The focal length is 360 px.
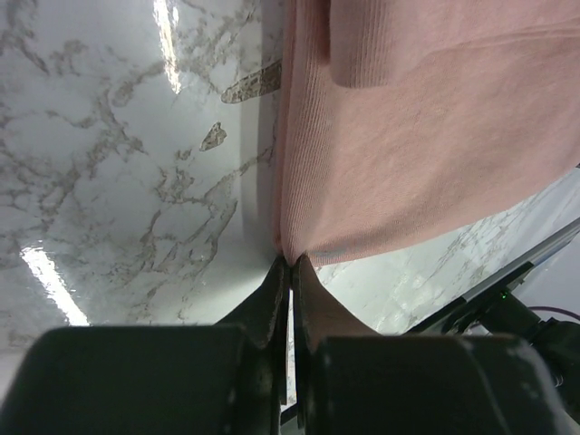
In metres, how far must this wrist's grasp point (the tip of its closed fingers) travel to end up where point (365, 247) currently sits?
0.044

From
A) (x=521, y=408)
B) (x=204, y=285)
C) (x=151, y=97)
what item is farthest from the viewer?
(x=204, y=285)

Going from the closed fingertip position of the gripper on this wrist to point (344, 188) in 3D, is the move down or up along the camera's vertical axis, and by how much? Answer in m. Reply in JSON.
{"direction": "up", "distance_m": 0.030}

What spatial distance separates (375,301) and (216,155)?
193 mm

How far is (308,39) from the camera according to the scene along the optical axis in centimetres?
8.7

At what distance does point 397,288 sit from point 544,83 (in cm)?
15.9

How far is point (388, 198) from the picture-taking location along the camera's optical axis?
15.8cm

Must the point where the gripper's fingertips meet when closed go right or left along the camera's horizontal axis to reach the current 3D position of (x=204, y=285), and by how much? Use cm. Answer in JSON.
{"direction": "left", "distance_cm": 3.2}

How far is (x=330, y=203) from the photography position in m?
0.135

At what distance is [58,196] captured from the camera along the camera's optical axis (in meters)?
0.081

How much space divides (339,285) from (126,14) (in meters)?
0.165

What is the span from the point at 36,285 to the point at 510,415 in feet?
0.348

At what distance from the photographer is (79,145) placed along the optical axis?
3.00 inches

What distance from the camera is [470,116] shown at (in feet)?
0.498

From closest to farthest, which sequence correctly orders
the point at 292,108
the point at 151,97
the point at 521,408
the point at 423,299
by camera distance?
the point at 521,408
the point at 151,97
the point at 292,108
the point at 423,299

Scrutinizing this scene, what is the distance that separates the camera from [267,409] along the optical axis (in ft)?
0.208

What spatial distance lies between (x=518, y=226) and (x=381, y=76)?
13.75 inches

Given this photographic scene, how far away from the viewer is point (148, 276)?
0.371 ft

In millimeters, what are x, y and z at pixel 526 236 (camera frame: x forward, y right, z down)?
(425, 280, 22)

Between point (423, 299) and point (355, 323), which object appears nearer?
point (355, 323)

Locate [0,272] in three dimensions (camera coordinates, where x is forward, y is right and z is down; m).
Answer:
(0.084, -0.071, 0.013)

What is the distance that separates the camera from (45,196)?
79mm

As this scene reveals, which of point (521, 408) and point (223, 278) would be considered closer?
point (521, 408)

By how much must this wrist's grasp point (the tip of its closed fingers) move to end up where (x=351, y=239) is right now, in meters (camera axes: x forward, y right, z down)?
(0.013, 0.027, -0.009)

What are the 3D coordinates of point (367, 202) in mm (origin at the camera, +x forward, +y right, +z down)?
(150, 30, -7)

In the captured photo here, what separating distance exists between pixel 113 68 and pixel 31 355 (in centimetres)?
5.8

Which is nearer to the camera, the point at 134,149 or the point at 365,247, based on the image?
the point at 134,149
